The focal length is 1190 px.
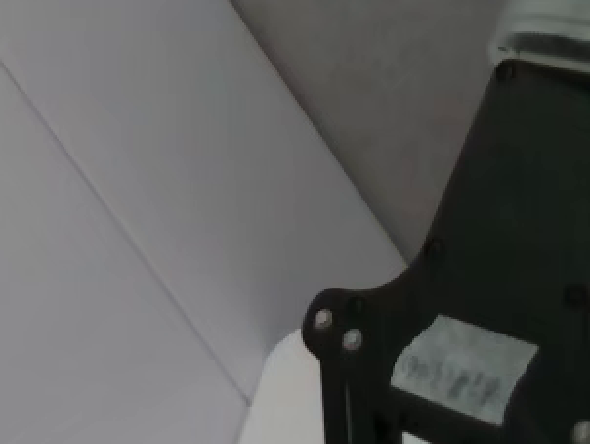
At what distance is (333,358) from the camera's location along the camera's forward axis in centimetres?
20.0

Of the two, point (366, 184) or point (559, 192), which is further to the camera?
point (366, 184)

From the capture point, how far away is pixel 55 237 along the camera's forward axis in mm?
549

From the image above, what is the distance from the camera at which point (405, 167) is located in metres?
0.734

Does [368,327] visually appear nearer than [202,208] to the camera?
Yes

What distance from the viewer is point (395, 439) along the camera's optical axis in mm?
197

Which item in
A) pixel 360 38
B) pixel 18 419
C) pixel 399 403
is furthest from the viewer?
pixel 360 38

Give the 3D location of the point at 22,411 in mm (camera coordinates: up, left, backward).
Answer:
(-81, 116, -509)

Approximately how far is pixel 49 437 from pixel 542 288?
1.195 feet

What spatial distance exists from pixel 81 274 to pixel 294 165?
19.6cm

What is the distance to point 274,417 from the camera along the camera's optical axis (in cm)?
57.8

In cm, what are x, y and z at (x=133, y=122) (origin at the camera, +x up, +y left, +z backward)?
(5.1, 8.3, -61.1)

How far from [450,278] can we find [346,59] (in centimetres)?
51.9

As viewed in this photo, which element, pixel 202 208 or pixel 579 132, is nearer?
pixel 579 132

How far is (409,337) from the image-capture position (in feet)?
0.648

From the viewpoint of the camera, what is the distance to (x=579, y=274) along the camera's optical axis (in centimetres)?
19.1

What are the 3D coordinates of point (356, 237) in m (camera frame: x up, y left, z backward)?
(-0.009, -0.038, -0.743)

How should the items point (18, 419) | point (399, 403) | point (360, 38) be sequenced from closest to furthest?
1. point (399, 403)
2. point (18, 419)
3. point (360, 38)

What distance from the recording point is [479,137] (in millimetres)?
202

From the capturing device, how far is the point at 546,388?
0.619ft

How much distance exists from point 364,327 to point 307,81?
53.6 cm

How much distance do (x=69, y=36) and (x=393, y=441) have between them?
434 mm

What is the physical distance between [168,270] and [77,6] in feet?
0.473
